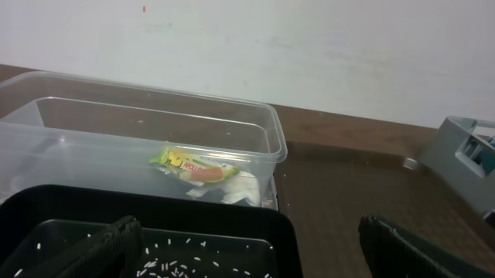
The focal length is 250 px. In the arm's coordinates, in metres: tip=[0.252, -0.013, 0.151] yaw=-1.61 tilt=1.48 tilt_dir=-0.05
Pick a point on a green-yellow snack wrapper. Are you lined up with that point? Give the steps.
Green-yellow snack wrapper: at (193, 164)
Going straight down, the gripper lands: below the image
Gap right in the image ≈ -0.042 m
Gap up in the image ≈ 0.141 m
Image right, in the arm's axes = (cos(yaw), sin(yaw)) = (cos(-1.61), sin(-1.61)) = (-0.039, -0.999)
Image up, in the arm's axes = (-sin(yaw), cos(yaw)) = (0.999, -0.039)
Move = gap right * image right + gap up * image up = -0.042 * (-0.039, -0.999) + 0.141 * (0.999, -0.039) = (0.142, 0.036) m
Target = tip + move = (0.252, -0.013) + (0.142, 0.036) = (0.394, 0.023) m
Length of the move = sqrt(0.142^2 + 0.036^2) = 0.146 m
Lined up (within 0.02 m)? 0.146 >= 0.02, so no
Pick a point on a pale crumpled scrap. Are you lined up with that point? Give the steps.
Pale crumpled scrap: at (241, 186)
Going straight down, the gripper lands: below the image
Gap right in the image ≈ 0.013 m
Gap up in the image ≈ 0.151 m
Image right, in the arm's axes = (cos(yaw), sin(yaw)) = (cos(-1.61), sin(-1.61)) = (-0.039, -0.999)
Image up, in the arm's axes = (-sin(yaw), cos(yaw)) = (0.999, -0.039)
Move = gap right * image right + gap up * image up = 0.013 * (-0.039, -0.999) + 0.151 * (0.999, -0.039) = (0.150, -0.019) m
Target = tip + move = (0.252, -0.013) + (0.150, -0.019) = (0.402, -0.032) m
Length of the move = sqrt(0.150^2 + (-0.019)^2) = 0.151 m
Lined up (within 0.02 m)? 0.151 >= 0.02, so no
